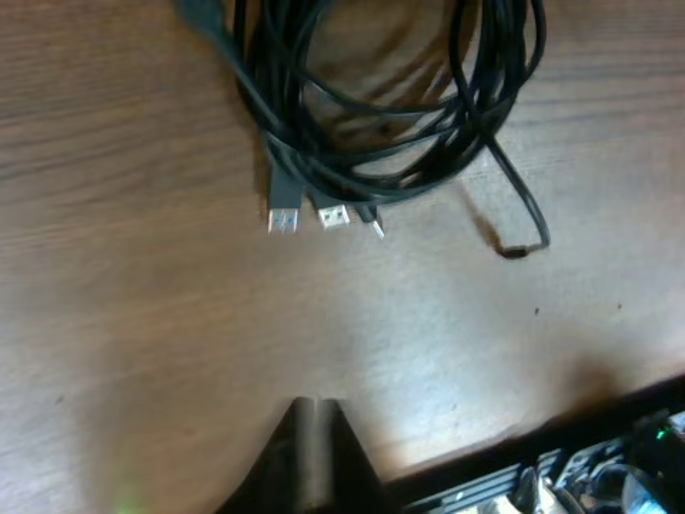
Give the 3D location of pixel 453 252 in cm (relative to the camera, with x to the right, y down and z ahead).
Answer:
(6.2, -0.3, 26.3)

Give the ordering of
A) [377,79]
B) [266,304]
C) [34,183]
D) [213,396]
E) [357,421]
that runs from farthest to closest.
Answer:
[357,421], [213,396], [266,304], [377,79], [34,183]

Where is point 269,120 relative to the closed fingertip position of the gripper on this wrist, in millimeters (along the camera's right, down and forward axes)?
(-21, -82, 67)

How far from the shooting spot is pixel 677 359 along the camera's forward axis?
46.5cm

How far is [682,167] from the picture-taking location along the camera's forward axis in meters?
0.291

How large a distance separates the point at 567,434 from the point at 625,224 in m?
0.253

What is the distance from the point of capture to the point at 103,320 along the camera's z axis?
0.207 meters

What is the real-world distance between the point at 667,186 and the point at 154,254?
1.003 feet

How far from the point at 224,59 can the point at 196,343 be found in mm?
139

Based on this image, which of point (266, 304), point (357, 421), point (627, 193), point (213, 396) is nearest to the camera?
point (266, 304)

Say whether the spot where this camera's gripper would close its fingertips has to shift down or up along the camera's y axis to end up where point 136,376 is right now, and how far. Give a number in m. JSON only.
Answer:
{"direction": "down", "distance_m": 0.027}

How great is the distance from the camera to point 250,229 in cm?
20.7

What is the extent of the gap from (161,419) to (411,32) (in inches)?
9.22

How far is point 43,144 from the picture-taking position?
0.157 meters

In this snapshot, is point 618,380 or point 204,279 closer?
point 204,279

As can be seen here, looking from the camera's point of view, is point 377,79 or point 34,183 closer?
point 34,183

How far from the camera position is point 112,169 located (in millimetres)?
171

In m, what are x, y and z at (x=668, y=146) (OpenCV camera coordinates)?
(0.190, -0.064, 0.275)

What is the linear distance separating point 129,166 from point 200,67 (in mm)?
46

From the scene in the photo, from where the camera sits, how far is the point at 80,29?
14.3 cm

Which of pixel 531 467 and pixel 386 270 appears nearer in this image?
pixel 386 270

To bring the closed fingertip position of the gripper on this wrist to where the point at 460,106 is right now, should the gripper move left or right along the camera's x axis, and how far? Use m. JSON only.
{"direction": "right", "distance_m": 0.054}

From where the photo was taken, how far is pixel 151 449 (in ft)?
0.886

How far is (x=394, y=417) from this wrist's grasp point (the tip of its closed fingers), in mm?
266

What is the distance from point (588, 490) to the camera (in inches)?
19.40

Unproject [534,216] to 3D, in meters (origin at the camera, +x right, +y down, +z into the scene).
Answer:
(0.107, -0.023, 0.263)
